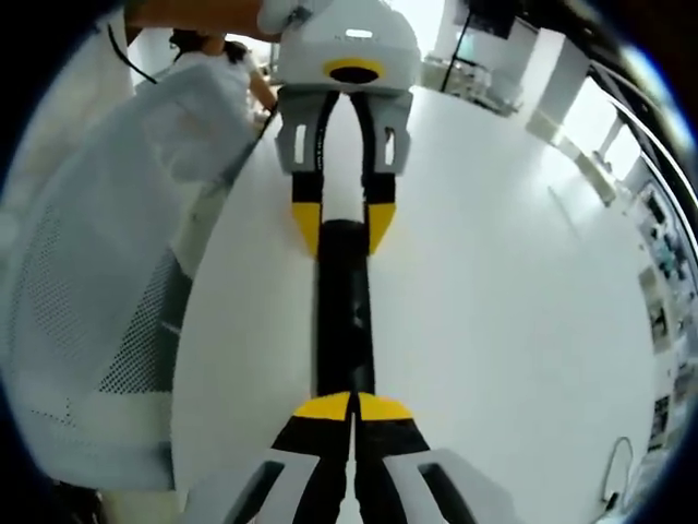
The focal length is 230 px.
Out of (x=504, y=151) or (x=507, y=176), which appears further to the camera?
(x=504, y=151)

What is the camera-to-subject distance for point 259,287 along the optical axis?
0.170 meters

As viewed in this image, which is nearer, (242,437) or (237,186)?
(242,437)

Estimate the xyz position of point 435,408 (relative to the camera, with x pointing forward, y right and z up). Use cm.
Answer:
(14.3, 6.2, -9.5)

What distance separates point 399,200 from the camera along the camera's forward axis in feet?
0.762

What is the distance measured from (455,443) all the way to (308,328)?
0.477ft

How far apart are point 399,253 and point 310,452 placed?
17.2cm

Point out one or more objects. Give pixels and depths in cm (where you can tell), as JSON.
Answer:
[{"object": "chair", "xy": [98, 273]}, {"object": "remote", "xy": [344, 306], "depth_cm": 15.9}]

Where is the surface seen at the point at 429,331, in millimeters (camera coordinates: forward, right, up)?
(170, 61, -40)

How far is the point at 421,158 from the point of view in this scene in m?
0.283

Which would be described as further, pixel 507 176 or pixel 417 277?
pixel 507 176

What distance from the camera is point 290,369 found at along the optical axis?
146mm

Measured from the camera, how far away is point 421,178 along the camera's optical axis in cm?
25.8

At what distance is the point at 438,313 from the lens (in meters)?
0.178

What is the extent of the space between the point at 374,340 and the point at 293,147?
0.148 metres

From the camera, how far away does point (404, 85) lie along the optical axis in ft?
0.328

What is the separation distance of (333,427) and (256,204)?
0.208 m

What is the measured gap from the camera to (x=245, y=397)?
13.2 centimetres
